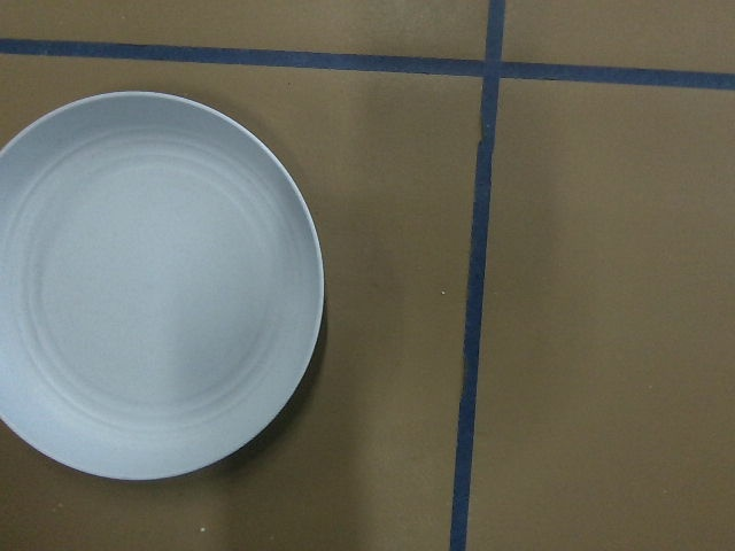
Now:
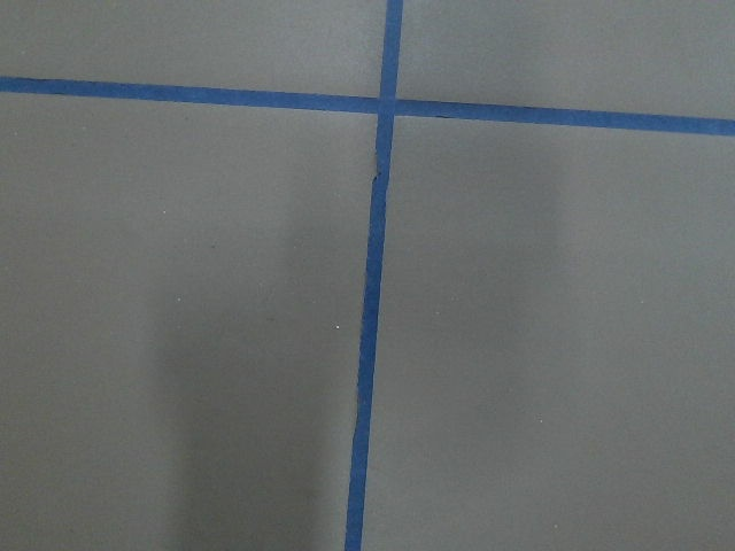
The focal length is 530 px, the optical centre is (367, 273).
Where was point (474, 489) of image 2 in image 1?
[582, 453]
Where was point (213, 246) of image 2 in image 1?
[317, 213]
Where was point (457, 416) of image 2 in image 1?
[565, 381]
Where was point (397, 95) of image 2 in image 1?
[502, 58]
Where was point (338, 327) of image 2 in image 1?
[444, 293]
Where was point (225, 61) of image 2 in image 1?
[327, 26]
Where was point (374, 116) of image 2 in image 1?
[480, 79]
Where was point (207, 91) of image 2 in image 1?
[309, 56]
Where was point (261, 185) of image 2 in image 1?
[365, 151]
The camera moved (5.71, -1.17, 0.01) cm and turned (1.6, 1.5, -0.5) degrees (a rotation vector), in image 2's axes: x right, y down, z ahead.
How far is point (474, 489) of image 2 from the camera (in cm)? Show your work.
Match in image 1: (582, 453)
Lens distortion: small
Without the rotation = (582, 453) rotated by (-1.6, -1.5, 0.5) degrees = (566, 470)
Parallax in x = 566 - 474 = 92 px
Pixels from centre = 566 - 367 = 199 px
Depth = (focal length × move right - pixels from centre × move ahead) / parallax = (530 × 5.71 - 199 × 0.01) / 92 = (3026.3 - 1.99) / 92 = 3024.31 / 92 = 32.9 cm
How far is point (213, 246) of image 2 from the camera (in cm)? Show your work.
Match in image 1: (317, 213)
Lens distortion: small
Without the rotation = (317, 213) rotated by (-1.6, -1.5, 0.5) degrees = (304, 227)
Parallax in x = 304 - 213 = 91 px
Pixels from centre = 304 - 367 = -63 px
Depth = (focal length × move right - pixels from centre × move ahead) / parallax = (530 × 5.71 - (-63) × 0.01) / 91 = (3026.3 - (-0.63)) / 91 = 3026.93 / 91 = 33.3 cm
